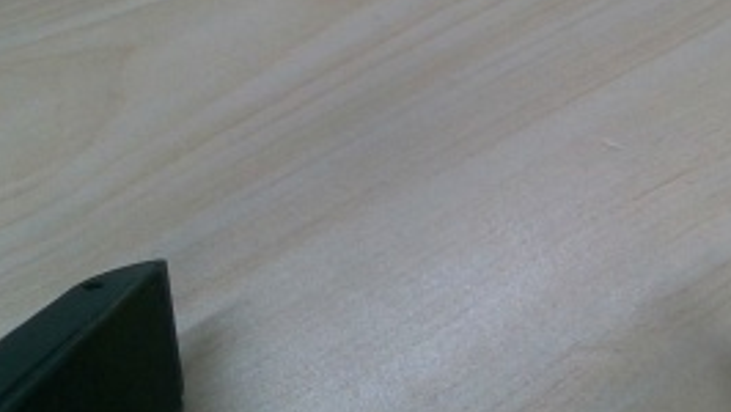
**Question:** Identify whichever of the spot at (100, 78) and the spot at (515, 317) lies farther from the camera.
**Answer:** the spot at (100, 78)

**Question:** Give me the range from the camera to the spot at (693, 377).
**Answer:** 123mm

**Question:** Distance of the spot at (158, 333) from the lens?
**Answer:** 92mm

**Question:** Estimate depth: the spot at (435, 67).
**Answer:** 173mm

**Question:** i need the depth for the spot at (1, 199)
**Answer:** 159mm

**Question:** Estimate depth: the spot at (608, 28).
**Answer:** 176mm

**Question:** What's the distance between the spot at (515, 317) and the spot at (1, 199)?
**Answer:** 133mm

